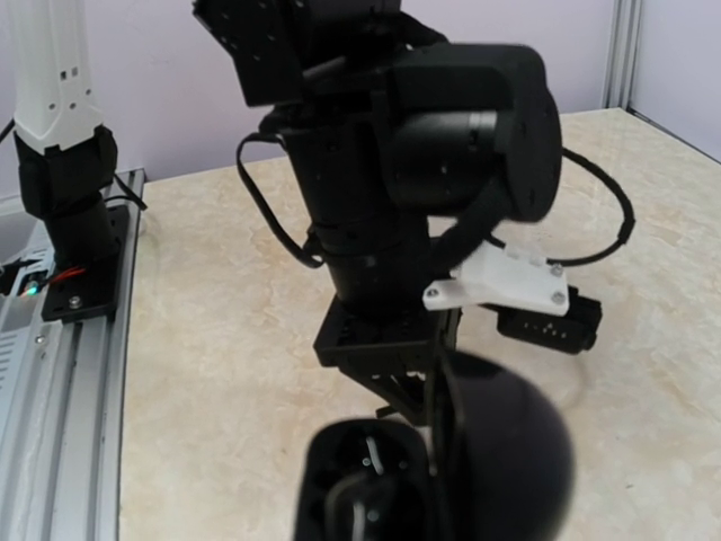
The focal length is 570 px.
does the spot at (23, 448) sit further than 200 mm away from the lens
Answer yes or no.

yes

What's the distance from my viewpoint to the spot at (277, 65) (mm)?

230 mm, roughly.

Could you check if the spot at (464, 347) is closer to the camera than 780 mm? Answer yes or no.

yes

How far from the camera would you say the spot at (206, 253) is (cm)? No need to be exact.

That's 55 cm.

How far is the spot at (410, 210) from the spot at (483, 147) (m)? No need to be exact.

approx 0.05 m

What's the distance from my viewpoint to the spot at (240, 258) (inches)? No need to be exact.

The spot at (240, 258) sits about 21 in away.

